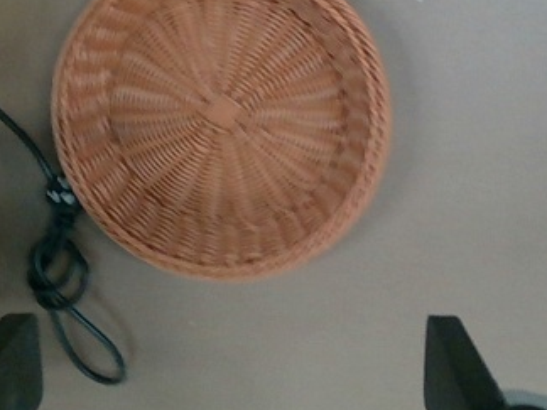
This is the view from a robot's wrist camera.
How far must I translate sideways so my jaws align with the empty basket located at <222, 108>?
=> left by 0.044 m
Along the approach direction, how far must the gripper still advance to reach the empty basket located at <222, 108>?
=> 0.442 m
